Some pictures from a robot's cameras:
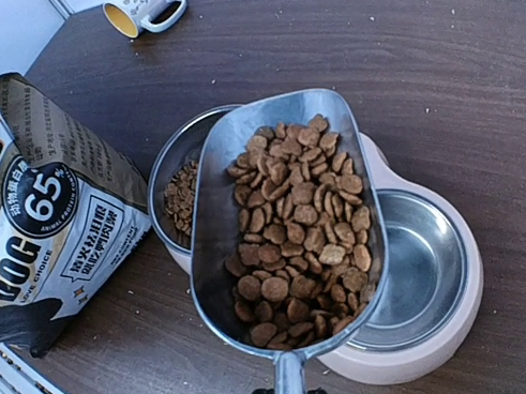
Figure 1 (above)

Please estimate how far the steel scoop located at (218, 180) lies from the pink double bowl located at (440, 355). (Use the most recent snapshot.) 7.6 inches.
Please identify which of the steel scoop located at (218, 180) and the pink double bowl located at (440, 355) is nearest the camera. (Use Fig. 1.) The steel scoop.
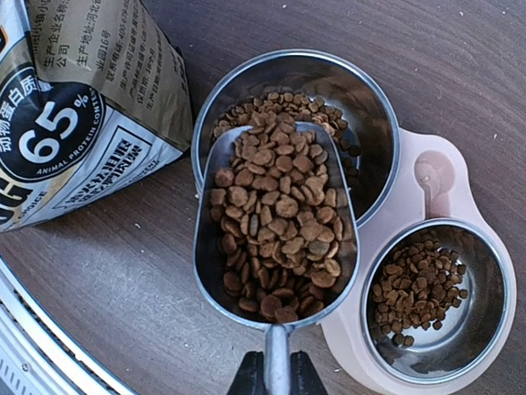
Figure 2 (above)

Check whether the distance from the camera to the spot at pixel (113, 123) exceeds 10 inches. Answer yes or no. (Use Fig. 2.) No.
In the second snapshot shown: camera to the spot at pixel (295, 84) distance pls 9.0 inches.
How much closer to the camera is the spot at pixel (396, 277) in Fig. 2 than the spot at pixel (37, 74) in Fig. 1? 19.0 inches.
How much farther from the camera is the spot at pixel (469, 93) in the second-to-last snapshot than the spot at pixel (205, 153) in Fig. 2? 4.8 inches.
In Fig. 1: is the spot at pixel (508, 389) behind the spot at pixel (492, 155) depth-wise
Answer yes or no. No.
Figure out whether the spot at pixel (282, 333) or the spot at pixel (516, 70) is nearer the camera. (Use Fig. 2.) The spot at pixel (282, 333).
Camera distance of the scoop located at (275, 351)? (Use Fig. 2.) 3.1 inches.
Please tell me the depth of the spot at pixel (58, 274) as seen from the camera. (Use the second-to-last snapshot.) 10.5 inches.
